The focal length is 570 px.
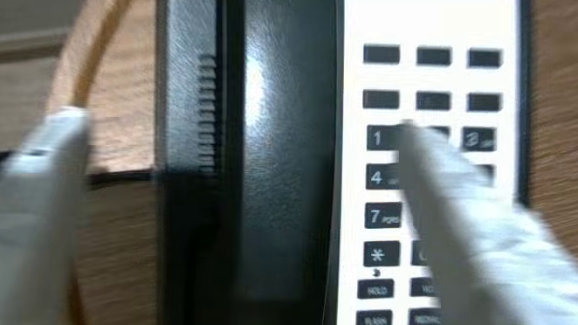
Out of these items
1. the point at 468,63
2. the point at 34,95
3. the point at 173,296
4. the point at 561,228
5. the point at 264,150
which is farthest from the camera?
the point at 34,95

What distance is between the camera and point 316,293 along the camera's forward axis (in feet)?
0.64

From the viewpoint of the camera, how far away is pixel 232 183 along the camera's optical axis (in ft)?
0.61

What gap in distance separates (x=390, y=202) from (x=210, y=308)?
0.09 m

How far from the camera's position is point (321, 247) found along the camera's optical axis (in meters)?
0.19

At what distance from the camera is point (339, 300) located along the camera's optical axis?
9.12 inches

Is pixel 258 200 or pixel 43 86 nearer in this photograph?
pixel 258 200

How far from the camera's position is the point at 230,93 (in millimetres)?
184

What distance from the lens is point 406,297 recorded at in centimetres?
24.1

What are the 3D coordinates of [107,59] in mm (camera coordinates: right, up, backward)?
(-81, 46, -241)

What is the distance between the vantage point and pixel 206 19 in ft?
0.67

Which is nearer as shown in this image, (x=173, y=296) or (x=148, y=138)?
(x=173, y=296)

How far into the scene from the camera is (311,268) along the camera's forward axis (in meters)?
0.19

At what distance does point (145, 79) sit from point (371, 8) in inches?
3.93

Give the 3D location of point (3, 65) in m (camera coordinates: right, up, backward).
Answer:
(-0.437, 0.149, -0.802)

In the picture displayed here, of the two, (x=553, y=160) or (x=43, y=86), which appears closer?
(x=553, y=160)

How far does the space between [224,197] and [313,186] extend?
30 millimetres

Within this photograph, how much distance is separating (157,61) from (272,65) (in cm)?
5.7

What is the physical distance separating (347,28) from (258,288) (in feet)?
0.35

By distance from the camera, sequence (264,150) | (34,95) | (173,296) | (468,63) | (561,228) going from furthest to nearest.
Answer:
(34,95) → (561,228) → (468,63) → (173,296) → (264,150)

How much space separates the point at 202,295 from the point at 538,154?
0.635ft

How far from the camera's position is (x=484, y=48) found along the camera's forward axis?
24.3 cm

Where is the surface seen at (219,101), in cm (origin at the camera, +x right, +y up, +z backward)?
(-2.4, 2.1, -19.5)
